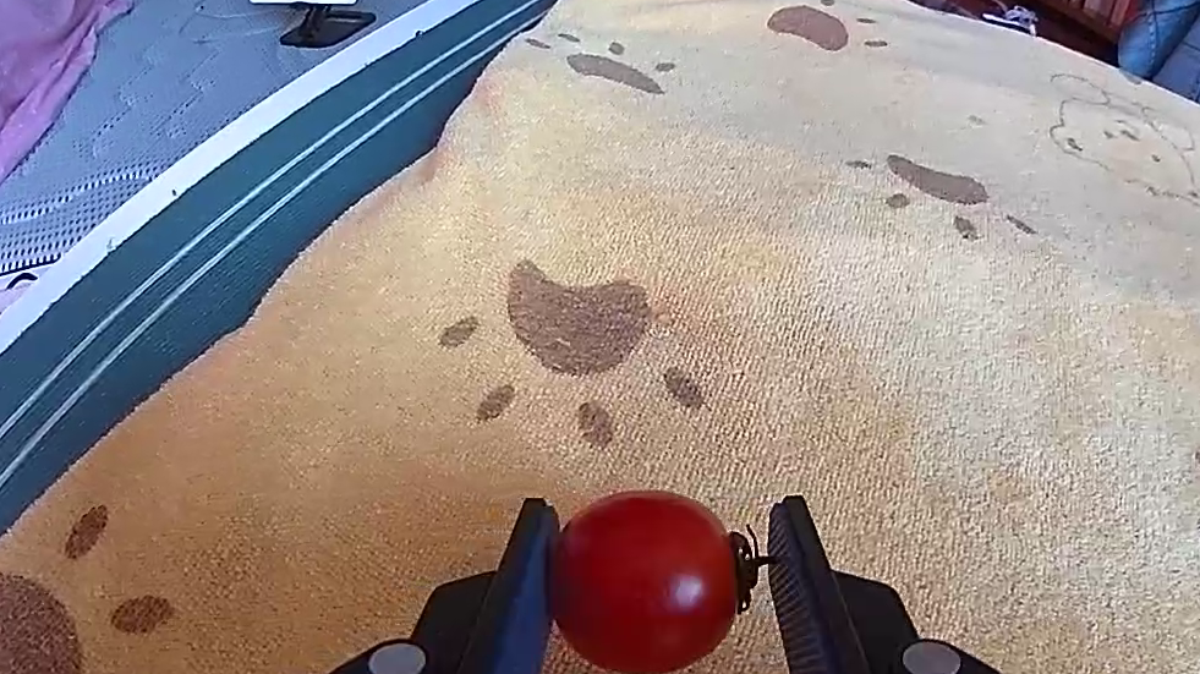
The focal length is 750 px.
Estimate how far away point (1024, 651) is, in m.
0.15
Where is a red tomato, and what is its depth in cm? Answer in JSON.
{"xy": [647, 581], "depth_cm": 10.2}
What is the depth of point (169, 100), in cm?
94.5
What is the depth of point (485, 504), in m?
0.16
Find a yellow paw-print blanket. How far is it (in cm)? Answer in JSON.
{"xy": [916, 279], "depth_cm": 23.1}
